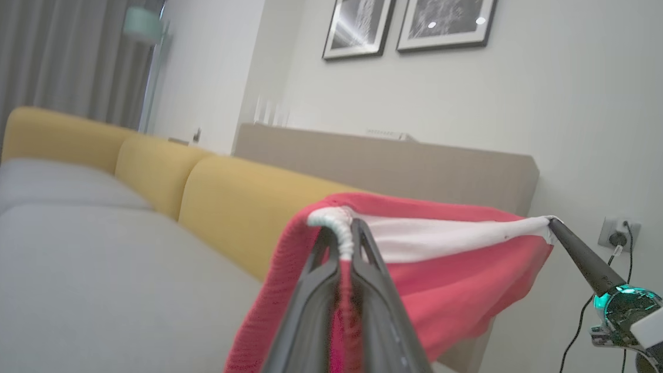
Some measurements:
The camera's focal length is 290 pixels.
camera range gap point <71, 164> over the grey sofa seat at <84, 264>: 124 cm
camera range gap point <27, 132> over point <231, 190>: 72 cm
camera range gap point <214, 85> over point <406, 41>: 64 cm
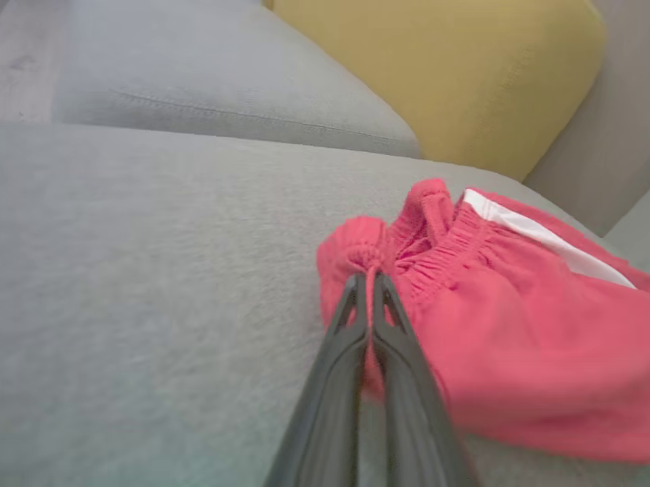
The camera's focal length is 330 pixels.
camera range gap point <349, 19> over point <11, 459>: 69 cm
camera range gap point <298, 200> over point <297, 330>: 10 cm
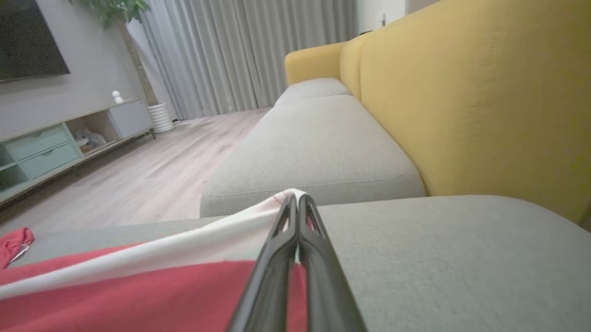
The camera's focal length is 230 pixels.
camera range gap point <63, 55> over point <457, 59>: 168 cm
